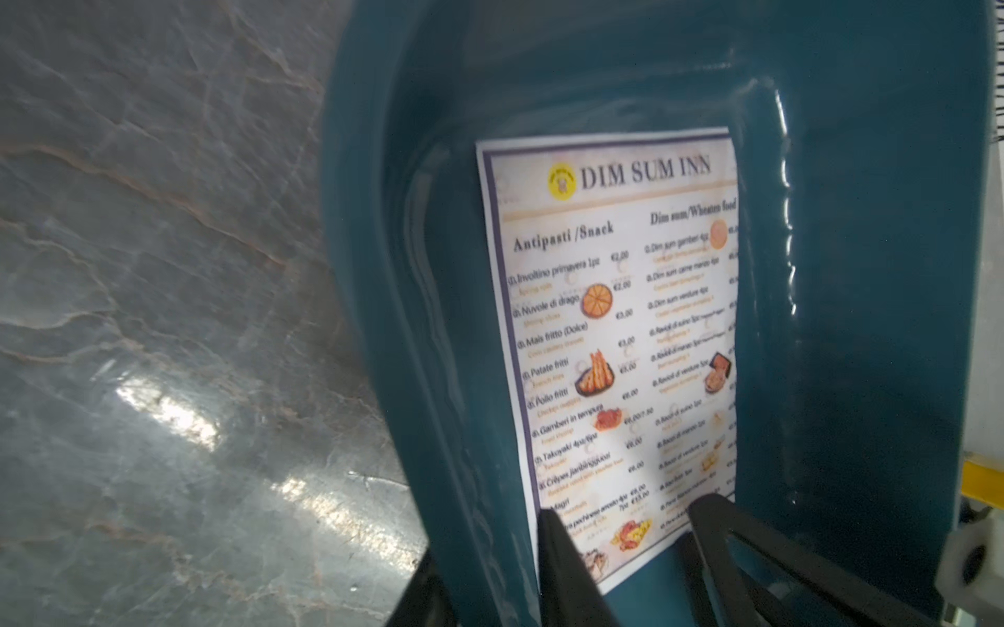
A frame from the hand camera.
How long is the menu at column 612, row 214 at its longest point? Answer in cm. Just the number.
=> 19.2
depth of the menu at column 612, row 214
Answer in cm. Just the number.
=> 13.6
